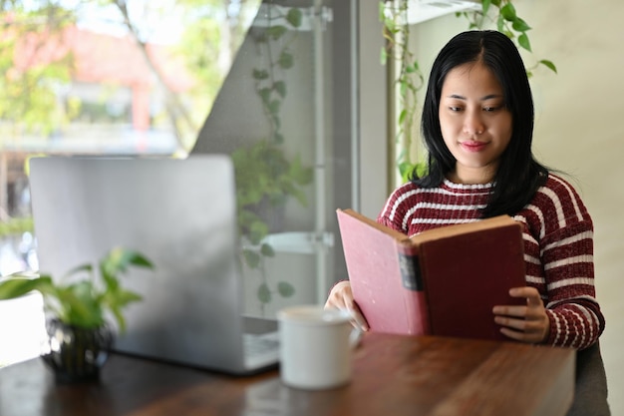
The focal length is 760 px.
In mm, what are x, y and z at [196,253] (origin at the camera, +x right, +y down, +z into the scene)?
(-133, 53, 887)

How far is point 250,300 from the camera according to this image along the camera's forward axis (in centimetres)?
171

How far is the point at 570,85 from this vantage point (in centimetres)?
186

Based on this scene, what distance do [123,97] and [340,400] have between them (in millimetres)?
3779

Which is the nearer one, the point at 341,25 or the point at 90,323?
the point at 90,323

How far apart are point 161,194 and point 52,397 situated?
26 centimetres

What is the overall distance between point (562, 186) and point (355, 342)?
2.28 feet

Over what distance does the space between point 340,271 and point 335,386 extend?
52.4 inches

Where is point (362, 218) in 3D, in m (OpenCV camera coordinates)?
(0.08, 0.02, 1.16)

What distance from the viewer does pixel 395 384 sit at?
84cm

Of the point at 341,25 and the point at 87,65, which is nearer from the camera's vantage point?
the point at 341,25

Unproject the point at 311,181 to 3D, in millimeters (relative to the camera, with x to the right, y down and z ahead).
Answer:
(-1, -74, 2094)

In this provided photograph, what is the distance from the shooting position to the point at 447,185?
1636mm

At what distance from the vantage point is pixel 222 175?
2.77 ft

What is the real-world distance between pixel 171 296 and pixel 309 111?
1.24 meters

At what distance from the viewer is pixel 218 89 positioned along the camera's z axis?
194cm

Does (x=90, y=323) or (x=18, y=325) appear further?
(x=18, y=325)

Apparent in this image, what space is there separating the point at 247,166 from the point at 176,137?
2.86 metres

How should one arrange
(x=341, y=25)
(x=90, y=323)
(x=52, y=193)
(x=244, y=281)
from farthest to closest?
(x=341, y=25), (x=244, y=281), (x=52, y=193), (x=90, y=323)

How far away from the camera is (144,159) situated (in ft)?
3.04

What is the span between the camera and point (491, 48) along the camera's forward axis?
1.50 m

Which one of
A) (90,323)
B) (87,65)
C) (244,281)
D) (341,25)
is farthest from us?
(87,65)

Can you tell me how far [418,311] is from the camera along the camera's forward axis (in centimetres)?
110
